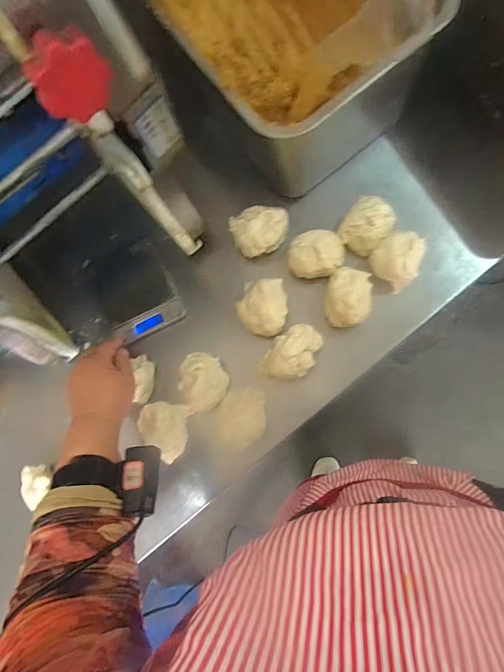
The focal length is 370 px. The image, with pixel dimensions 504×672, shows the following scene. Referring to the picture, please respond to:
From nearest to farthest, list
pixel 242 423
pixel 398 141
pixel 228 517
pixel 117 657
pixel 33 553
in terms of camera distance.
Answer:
1. pixel 117 657
2. pixel 33 553
3. pixel 242 423
4. pixel 398 141
5. pixel 228 517

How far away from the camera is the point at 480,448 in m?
1.099

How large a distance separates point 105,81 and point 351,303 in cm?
31.6

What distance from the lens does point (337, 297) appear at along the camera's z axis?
470mm

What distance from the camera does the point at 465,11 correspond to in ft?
1.530

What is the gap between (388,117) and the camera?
1.706 ft

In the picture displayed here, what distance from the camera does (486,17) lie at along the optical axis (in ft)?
1.494

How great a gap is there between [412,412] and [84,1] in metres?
1.194

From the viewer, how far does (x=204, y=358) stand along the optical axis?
0.490 m

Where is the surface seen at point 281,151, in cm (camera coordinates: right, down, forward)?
(3.9, -21.5, 47.7)

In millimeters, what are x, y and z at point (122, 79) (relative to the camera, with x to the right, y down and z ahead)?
(-91, -181, 308)

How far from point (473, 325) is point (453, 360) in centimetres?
13.6

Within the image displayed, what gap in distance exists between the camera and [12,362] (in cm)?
56.0

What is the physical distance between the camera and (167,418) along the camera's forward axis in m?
0.481

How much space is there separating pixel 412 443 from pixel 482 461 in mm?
226

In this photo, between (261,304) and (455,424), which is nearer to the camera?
(261,304)

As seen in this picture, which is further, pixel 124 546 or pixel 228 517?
pixel 228 517

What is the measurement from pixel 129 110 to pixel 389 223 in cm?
31.9

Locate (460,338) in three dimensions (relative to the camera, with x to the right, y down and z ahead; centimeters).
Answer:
(70.9, 1.5, 118.9)

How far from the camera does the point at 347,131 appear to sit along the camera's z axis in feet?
1.675

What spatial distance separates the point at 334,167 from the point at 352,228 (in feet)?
0.339

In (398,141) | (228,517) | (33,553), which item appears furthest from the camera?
(228,517)

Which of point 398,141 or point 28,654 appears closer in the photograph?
point 28,654
